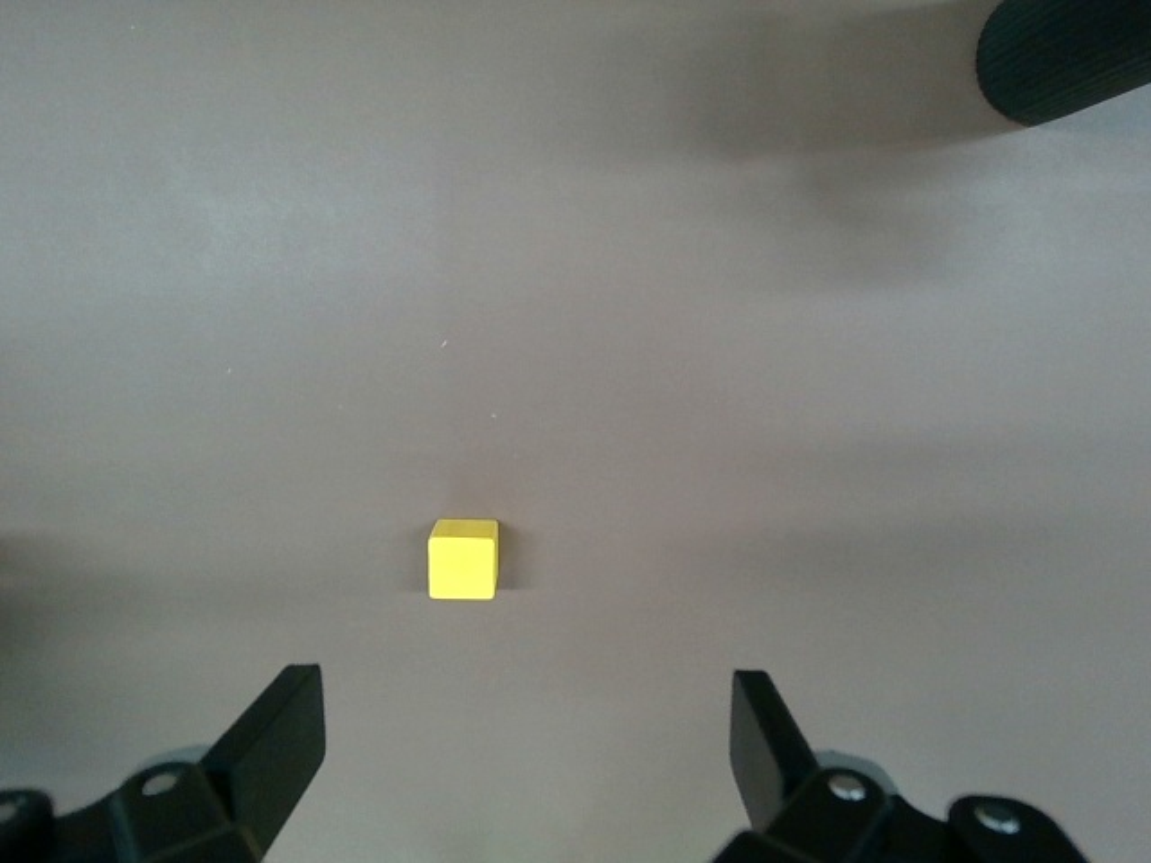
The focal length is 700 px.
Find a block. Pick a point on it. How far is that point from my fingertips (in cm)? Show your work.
Where the fingertips would meet: pixel (534, 687), depth ≈ 16.4 cm
Block: pixel (463, 560), depth ≈ 52.6 cm
Forward = object depth - fingertip depth = 52.6 - 16.4 = 36.2 cm
Right of the fingertips ≈ -7.8 cm
Down from the fingertips ≈ 3.5 cm
Distance = √(forward² + right² + down²) = √(36.2² + (-7.8)² + 3.5²) = 37.2 cm
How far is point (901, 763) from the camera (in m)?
0.61
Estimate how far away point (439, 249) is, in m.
0.53
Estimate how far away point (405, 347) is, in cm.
54.3
